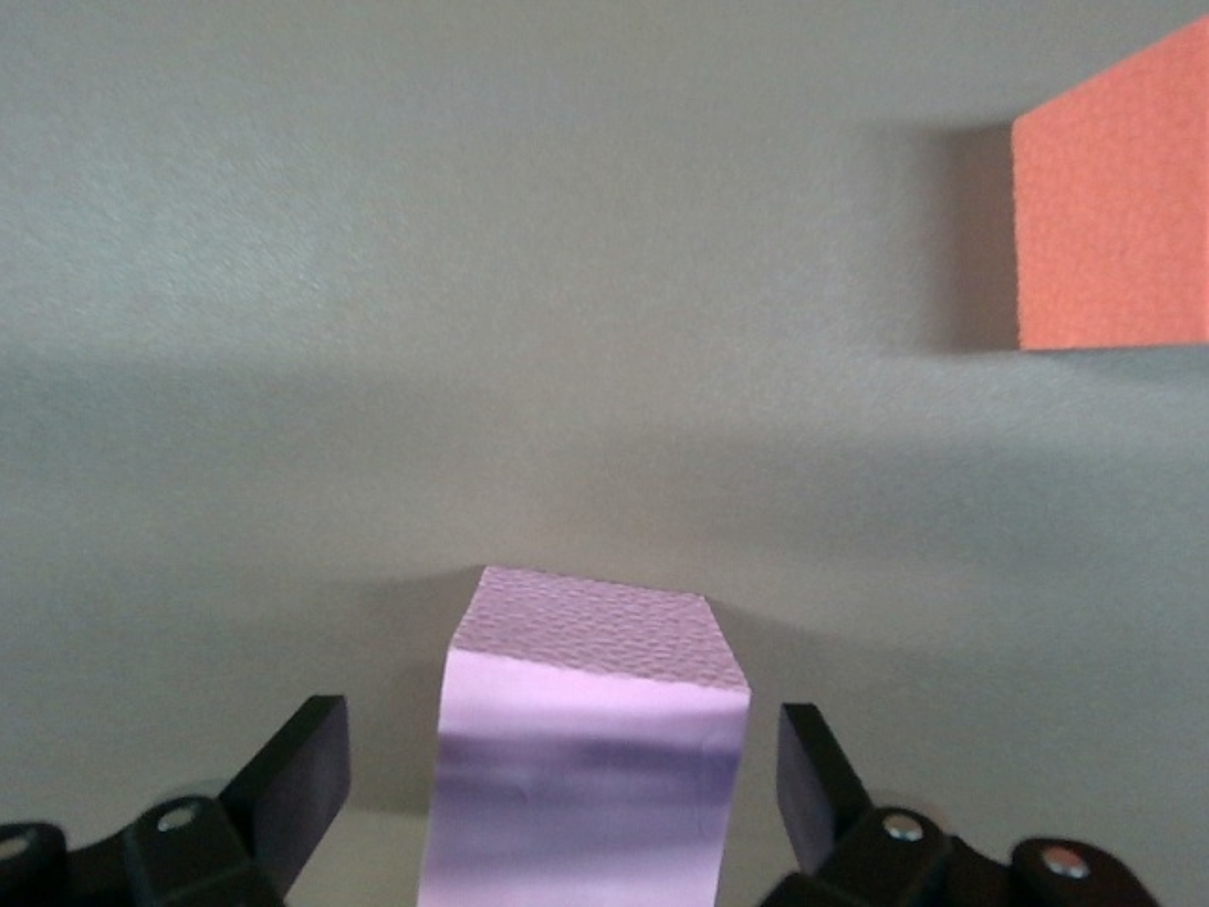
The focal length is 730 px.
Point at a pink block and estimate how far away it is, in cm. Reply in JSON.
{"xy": [1109, 155], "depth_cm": 15.4}
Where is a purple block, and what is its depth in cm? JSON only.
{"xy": [594, 698], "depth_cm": 13.2}
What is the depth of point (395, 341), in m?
0.186
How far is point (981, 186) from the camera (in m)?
0.188
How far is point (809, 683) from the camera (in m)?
0.202
